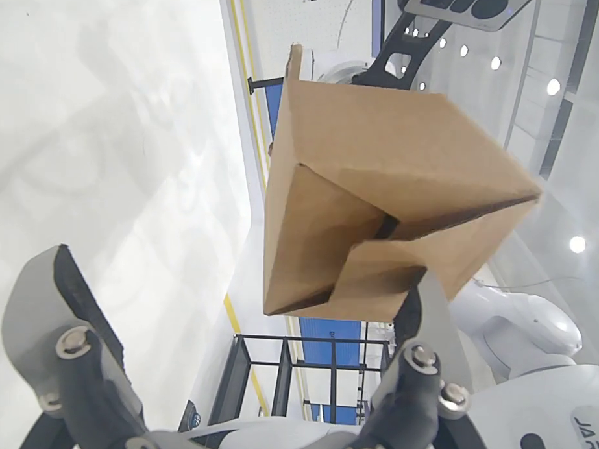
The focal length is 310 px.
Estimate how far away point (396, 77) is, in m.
0.233
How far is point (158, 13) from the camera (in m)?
0.318
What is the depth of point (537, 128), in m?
4.089
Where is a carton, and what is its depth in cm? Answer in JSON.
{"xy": [378, 199], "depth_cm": 9.8}
